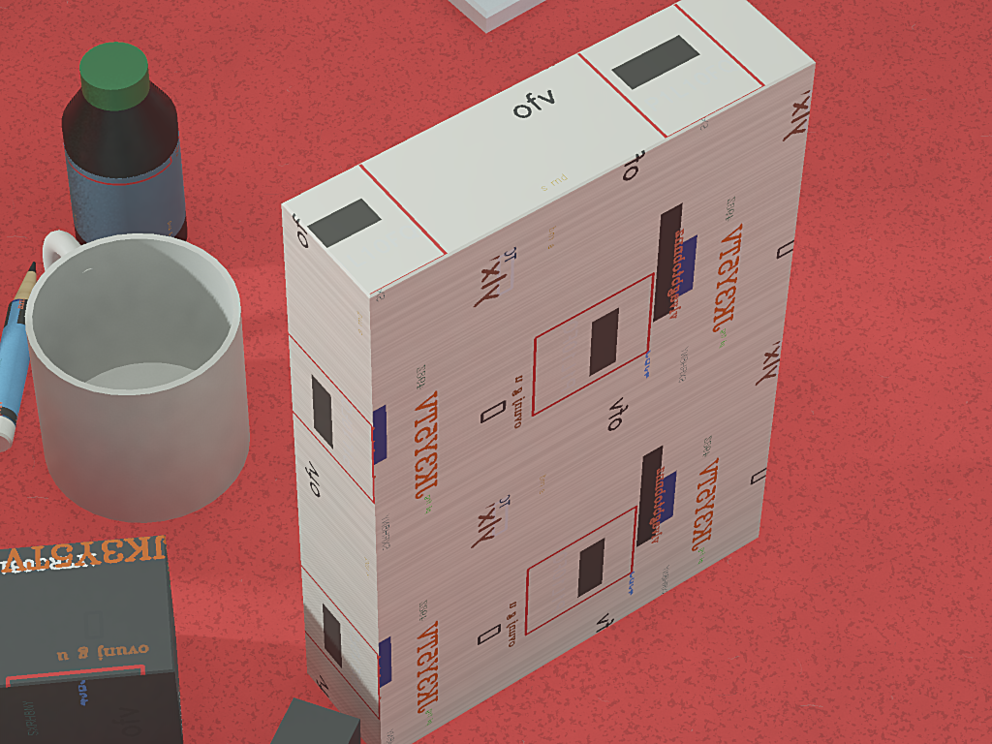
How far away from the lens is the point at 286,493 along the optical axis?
4.705 ft

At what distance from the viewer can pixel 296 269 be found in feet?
3.84

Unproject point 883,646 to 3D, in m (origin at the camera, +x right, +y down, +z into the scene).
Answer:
(0.163, 0.115, 1.385)

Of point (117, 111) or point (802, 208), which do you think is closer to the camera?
point (117, 111)

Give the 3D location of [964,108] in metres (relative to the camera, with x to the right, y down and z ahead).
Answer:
(0.226, -0.127, 1.591)

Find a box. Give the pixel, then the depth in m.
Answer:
(541, 360), 1.220 m

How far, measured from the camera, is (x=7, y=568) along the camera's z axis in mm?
1320

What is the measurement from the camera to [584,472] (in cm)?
129.3

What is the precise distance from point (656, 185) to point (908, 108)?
1.407 feet

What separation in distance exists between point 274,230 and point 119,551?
0.26 metres

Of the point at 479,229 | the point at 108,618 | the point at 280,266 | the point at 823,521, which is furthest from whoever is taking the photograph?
the point at 280,266

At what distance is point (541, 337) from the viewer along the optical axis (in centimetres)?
120.9

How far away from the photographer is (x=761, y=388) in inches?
52.64

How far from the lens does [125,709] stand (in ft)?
4.28

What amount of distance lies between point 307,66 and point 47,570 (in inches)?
14.78

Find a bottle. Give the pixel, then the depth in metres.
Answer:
[122,149], 1.454 metres

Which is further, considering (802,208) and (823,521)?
(802,208)

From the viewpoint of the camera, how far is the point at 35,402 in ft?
4.81

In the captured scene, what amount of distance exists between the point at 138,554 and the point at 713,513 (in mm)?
242
